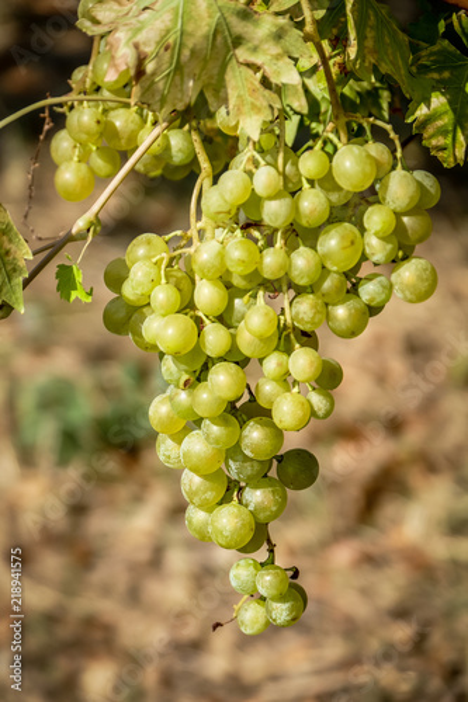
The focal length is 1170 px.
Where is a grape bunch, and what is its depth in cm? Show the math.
Position in the image: (270, 320)
Edge pixels: (241, 628), (316, 143)
Apparent span = sqrt((316 - 241)**2 + (628 - 143)**2) = 491 px
Physical span ~ 18.3 cm
Depth = focal length * physical span / apparent span = 1170 * 18.3 / 491 = 43.6 cm
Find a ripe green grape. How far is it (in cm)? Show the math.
Position in the image: (340, 246)
Edge pixels: (336, 270), (345, 222)
Apparent span = sqrt((345 - 336)**2 + (270 - 222)**2) = 49 px
Physical span ~ 1.8 cm
Depth = focal length * physical span / apparent span = 1170 * 1.8 / 49 = 43.0 cm
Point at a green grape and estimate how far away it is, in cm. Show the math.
Position in the image: (264, 499)
Edge pixels: (246, 485), (281, 513)
Apparent span = sqrt((281 - 246)**2 + (513 - 485)**2) = 45 px
Physical span ~ 1.8 cm
Depth = focal length * physical span / apparent span = 1170 * 1.8 / 45 = 46.8 cm
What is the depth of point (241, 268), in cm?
41.5
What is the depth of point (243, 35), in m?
0.413
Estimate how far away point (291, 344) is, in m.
0.443
